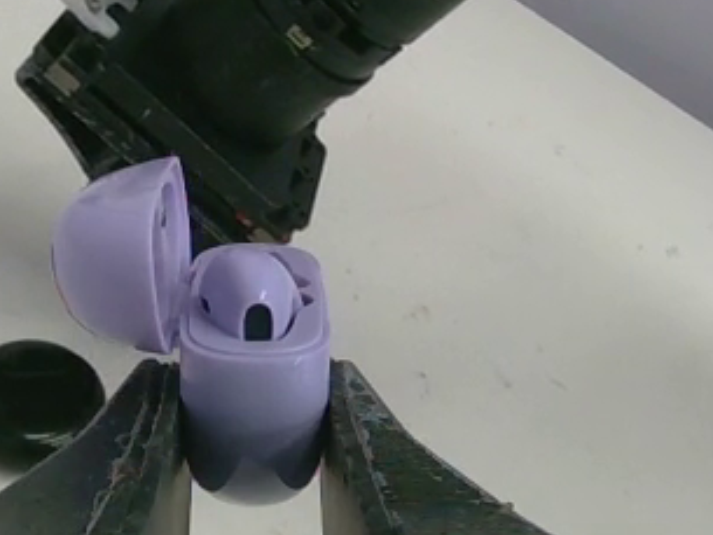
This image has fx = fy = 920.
Operator: Would you say point (711, 202) is behind the hinged lid located at (120, 251), depth-wise, from the camera's view? (Y/N)
Robot: Y
Operator: What distance separates point (410, 526) from the camera?
Robot: 8.2 cm
Operator: Say which is nearer to the lens: point (153, 239) or point (541, 73).
Robot: point (153, 239)
